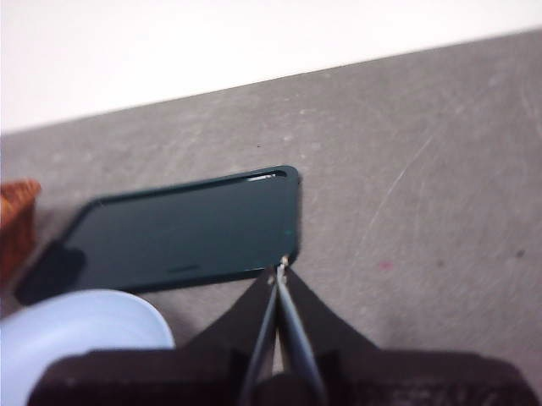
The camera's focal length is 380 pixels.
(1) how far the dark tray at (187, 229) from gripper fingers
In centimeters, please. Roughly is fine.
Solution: 26
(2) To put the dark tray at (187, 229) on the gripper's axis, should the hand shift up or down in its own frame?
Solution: down
